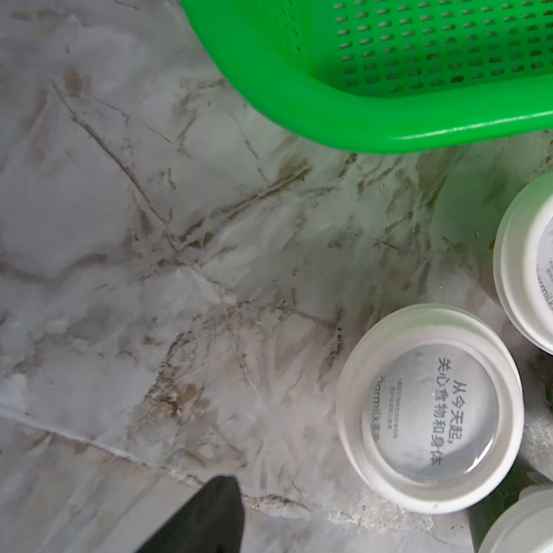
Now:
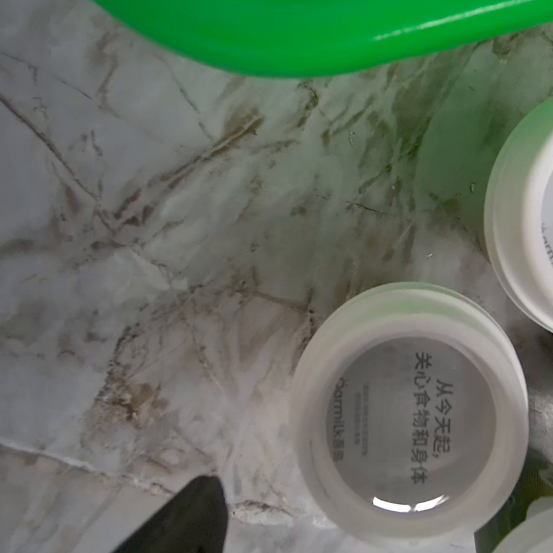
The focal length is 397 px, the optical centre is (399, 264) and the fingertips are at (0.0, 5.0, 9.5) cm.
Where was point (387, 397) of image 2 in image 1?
[415, 392]
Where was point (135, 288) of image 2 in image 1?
[190, 300]
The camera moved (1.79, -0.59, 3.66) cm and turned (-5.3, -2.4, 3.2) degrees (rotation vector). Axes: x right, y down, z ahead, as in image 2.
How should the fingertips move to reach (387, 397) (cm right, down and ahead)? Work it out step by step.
Match in image 1: (415, 392)
Lens distortion: small
Without the rotation = (415, 392) rotated by (5.3, 2.4, -3.2) degrees = (437, 351)
Shift in x = 437 - 387 = 50 px
Pixels from centre = 437 - 399 = 38 px
Depth = (focal length * move right - pixels from centre * move ahead) / shift = (397 * 1.79 - 38 * 3.66) / 50 = (710.63 - 139.08) / 50 = 571.55 / 50 = 11.4 cm
Right of the camera ~ -0.3 cm
Down from the camera ~ 3.5 cm
Offset = (right, down, depth) - fingertips = (-0.3, 3.5, 11.4) - (0.0, 5.0, 9.5) = (-0.3, -1.5, 1.9) cm
If I closed now, would that point be between the fingertips? no
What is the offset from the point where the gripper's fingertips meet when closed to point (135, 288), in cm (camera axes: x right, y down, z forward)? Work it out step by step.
Match in image 1: (190, 300)
Lens distortion: small
Without the rotation = (190, 300) rotated by (5.3, 2.4, -3.2) degrees = (213, 274)
Shift in x = 213 - 135 = 78 px
Pixels from centre = 213 - 399 = -186 px
Depth = (focal length * move right - pixels from centre * move ahead) / shift = (397 * 1.79 - (-186) * 3.66) / 78 = (710.63 - (-680.76)) / 78 = 1391.39 / 78 = 17.8 cm
Right of the camera = (x - centre x) * depth / focal length = (135 - 399) * 17.8 / 397 = -11.8 cm
Down from the camera = (y - centre y) * depth / focal length = (288 - 264) * 17.8 / 397 = 1.1 cm
Offset = (right, down, depth) - fingertips = (-11.8, 1.1, 17.8) - (0.0, 5.0, 9.5) = (-11.8, -3.9, 8.3) cm
If I closed now, would that point be between the fingertips? no
